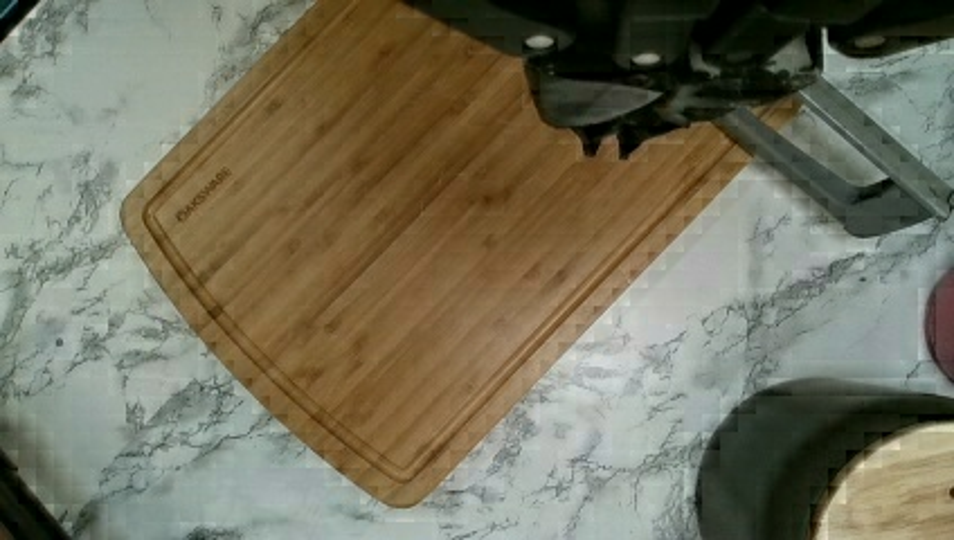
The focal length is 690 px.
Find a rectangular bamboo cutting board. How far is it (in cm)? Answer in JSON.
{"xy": [428, 246], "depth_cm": 47.0}
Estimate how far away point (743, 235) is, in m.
0.475
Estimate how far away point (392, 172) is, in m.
0.477
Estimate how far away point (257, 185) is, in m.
0.483
